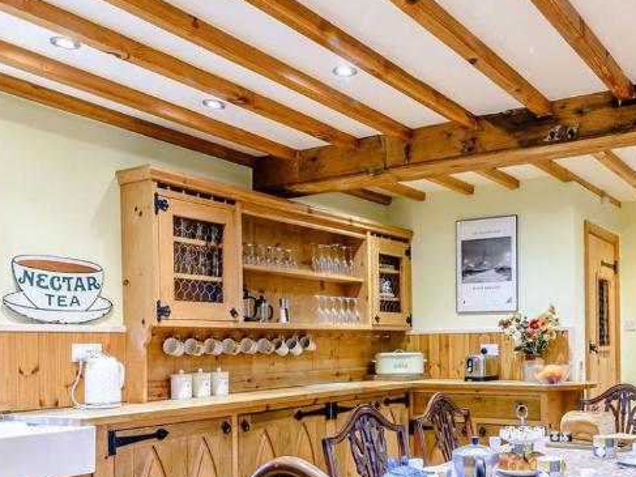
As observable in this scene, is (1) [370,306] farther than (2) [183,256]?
Yes

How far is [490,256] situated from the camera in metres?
5.60

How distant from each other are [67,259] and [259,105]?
127 centimetres

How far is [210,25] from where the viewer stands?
9.78ft

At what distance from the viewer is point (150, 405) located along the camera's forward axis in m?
3.64

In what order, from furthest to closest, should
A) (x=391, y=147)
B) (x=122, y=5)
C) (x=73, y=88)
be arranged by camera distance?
1. (x=391, y=147)
2. (x=73, y=88)
3. (x=122, y=5)

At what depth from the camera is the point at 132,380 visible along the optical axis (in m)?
3.88

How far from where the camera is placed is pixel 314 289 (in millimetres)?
5174

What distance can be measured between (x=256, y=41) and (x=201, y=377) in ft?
6.60

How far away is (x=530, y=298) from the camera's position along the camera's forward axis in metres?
5.38

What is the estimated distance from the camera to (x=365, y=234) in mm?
5418

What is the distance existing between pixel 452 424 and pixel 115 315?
1983mm

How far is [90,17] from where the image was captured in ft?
9.71

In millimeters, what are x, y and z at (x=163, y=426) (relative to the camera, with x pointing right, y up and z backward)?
(-737, -928, -3422)

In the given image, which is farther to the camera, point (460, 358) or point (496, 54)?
point (460, 358)

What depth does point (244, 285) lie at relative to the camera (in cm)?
468

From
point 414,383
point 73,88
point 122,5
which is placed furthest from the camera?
point 414,383

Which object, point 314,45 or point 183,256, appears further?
point 183,256

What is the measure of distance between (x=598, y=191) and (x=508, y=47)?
10.0 feet

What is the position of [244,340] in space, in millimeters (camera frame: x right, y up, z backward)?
(-459, -680, -4580)

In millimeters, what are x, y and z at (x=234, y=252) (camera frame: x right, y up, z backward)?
(-480, -105, -4301)

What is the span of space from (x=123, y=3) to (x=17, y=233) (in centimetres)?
147

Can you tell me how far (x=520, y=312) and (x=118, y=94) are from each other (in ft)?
11.0
